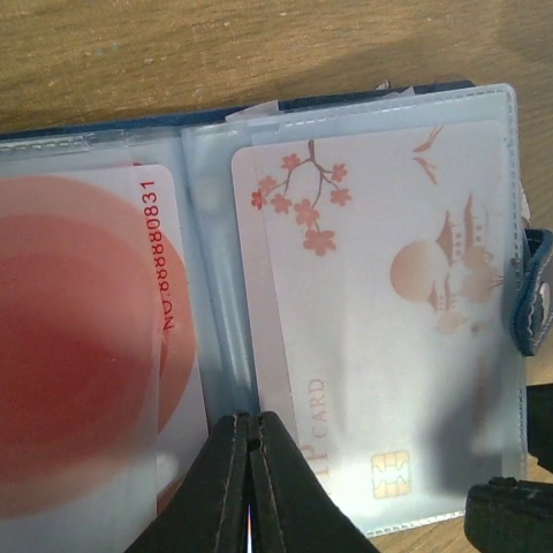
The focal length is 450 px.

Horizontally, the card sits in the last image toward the right.
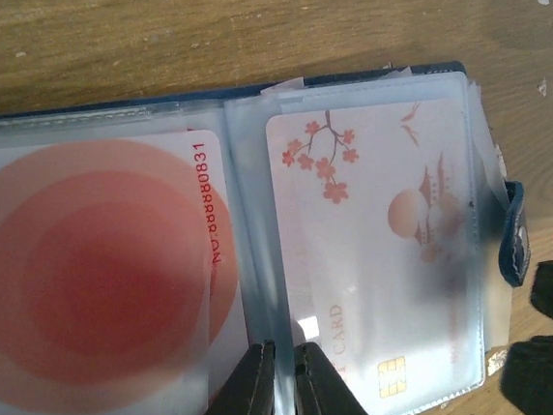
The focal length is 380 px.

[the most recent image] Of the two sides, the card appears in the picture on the right.
